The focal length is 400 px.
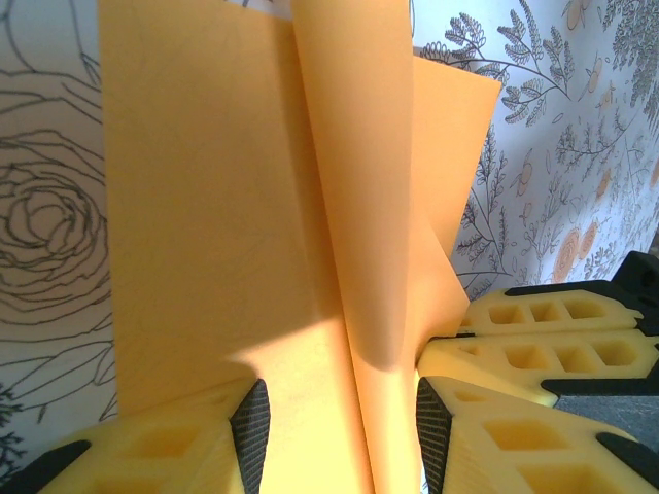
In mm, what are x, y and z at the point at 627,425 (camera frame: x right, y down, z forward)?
(75, 45, 100)

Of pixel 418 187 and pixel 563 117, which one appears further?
pixel 563 117

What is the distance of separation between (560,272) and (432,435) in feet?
0.662

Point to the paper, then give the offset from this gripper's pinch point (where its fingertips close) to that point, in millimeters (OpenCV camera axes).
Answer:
(206,206), offset (-24, -42, -23)

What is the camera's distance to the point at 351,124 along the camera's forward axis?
0.248 ft

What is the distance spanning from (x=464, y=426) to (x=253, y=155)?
60 mm

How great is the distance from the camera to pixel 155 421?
2.76 inches

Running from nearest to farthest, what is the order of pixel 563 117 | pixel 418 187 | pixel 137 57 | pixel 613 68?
pixel 137 57 → pixel 418 187 → pixel 563 117 → pixel 613 68

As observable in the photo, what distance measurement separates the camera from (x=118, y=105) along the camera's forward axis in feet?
0.186

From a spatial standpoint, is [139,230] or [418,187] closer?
[139,230]

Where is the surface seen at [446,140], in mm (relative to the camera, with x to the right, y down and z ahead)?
(32, -30, 114)

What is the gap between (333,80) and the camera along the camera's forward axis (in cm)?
7.2

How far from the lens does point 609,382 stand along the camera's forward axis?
0.102 metres

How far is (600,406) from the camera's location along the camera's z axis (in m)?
0.100

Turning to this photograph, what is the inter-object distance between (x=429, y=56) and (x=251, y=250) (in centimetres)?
6.6

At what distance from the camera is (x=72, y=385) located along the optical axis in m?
0.064

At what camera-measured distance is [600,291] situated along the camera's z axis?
13.6 centimetres

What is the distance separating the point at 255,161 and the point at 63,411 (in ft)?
0.173
